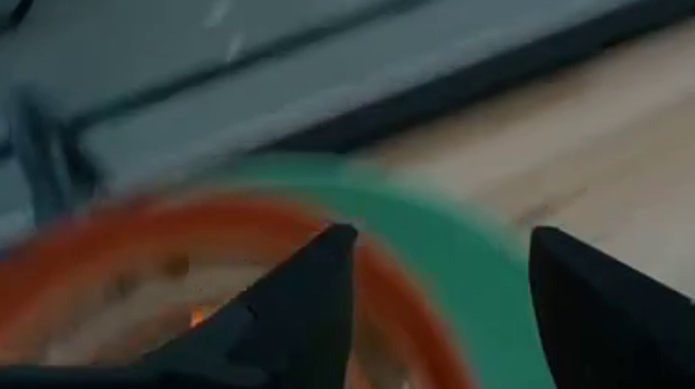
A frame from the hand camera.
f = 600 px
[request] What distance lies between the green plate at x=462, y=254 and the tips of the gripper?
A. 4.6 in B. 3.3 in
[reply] B.
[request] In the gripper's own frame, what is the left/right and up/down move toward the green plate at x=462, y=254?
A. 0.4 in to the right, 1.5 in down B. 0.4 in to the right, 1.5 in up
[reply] A.
